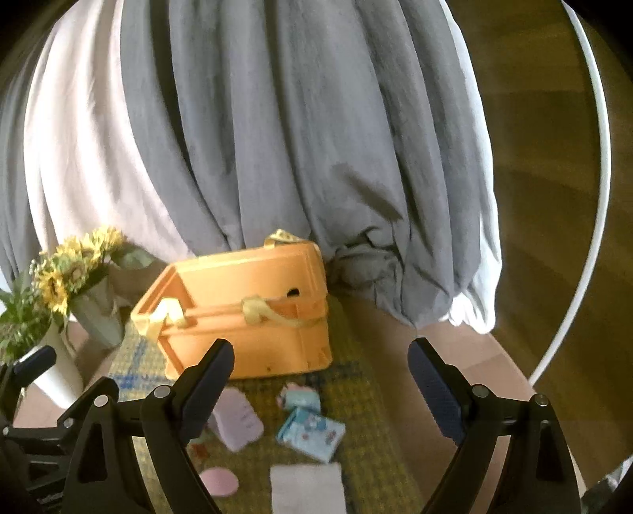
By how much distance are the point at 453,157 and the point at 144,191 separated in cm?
64.4

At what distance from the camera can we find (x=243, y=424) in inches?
9.37

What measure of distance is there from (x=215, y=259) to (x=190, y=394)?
1.323 feet

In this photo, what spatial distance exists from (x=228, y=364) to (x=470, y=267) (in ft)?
1.320

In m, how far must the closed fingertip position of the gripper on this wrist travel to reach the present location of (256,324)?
0.200

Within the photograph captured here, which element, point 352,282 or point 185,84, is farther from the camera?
point 352,282

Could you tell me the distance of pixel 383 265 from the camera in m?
0.494

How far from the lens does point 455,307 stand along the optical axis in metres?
0.410

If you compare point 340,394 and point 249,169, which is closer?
point 340,394

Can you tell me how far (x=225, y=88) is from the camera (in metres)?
0.345

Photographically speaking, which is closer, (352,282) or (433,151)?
(433,151)

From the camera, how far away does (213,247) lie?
1.612 feet

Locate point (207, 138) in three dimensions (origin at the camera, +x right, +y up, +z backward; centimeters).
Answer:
(-21.2, 25.2, -37.1)

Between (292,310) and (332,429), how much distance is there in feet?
0.502

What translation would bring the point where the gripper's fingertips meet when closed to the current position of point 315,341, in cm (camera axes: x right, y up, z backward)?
(-0.8, -6.4, -21.8)

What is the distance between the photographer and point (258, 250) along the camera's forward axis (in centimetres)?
44.3

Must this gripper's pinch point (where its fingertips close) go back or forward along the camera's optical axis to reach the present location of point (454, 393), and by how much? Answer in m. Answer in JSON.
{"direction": "back", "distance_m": 0.064}

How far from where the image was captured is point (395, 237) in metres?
0.446

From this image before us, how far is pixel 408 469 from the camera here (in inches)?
7.94

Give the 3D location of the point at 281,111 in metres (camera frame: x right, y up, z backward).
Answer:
(-0.071, 0.295, -0.373)

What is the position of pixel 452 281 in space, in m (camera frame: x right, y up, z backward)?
(0.219, -0.015, -0.365)

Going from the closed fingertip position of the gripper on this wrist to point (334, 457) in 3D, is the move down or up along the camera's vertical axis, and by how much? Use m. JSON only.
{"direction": "down", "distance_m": 0.183}

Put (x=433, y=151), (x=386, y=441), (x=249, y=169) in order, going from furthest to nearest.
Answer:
(x=249, y=169) → (x=433, y=151) → (x=386, y=441)

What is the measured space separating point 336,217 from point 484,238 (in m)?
0.294

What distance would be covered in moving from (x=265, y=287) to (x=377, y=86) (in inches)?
16.29

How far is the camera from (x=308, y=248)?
43.4 centimetres

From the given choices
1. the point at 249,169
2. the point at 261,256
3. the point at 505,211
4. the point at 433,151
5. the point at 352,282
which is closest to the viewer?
the point at 433,151
